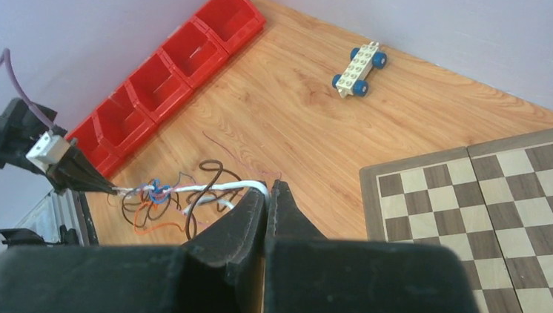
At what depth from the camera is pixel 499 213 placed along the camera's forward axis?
1.191 ft

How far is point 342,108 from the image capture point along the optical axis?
56.8cm

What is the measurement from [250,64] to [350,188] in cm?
40.9

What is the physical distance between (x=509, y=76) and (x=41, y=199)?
112.6 cm

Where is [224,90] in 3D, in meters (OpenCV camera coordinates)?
(-0.121, -0.155, 0.750)

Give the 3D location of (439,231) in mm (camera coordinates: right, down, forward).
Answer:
(199, 91, 385)

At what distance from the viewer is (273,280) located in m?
0.033

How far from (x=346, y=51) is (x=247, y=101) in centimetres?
23.2

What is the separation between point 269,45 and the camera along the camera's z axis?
2.461 ft

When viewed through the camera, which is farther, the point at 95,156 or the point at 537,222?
the point at 95,156

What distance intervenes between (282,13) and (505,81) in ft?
1.736

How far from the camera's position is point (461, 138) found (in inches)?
17.54

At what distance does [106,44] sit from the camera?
2.593 ft

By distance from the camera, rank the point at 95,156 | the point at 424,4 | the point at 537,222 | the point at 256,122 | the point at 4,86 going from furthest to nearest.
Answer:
the point at 95,156, the point at 4,86, the point at 256,122, the point at 424,4, the point at 537,222

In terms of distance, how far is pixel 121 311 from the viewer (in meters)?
0.030

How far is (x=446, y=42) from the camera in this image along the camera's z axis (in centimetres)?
45.6

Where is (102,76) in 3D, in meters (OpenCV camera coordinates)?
(-0.454, -0.208, 0.825)

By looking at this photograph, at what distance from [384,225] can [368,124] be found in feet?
0.590

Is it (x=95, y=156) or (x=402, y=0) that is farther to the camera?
(x=95, y=156)

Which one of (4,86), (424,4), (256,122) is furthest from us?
(4,86)

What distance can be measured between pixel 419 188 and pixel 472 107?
6.04 inches

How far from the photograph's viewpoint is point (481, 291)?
1.117ft
